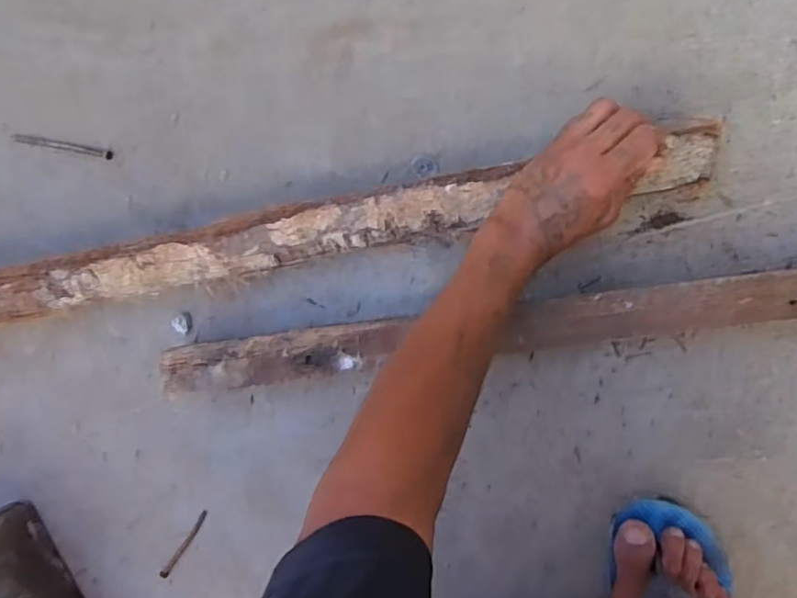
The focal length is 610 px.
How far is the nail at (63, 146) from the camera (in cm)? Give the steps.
Edges: (12, 136), (113, 156)
Actual size ~ 9.4 cm
Apparent size = sqrt((113 - 12)**2 + (156 - 136)**2) = 103 px
Distance = focal length * actual size / apparent size = 610 * 9.4 / 103 = 55.7 cm
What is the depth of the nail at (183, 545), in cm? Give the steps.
Edges: (207, 512), (161, 578)
Actual size ~ 7.5 cm
Apparent size = sqrt((207 - 161)**2 + (578 - 512)**2) = 80 px
Distance = focal length * actual size / apparent size = 610 * 7.5 / 80 = 57.2 cm
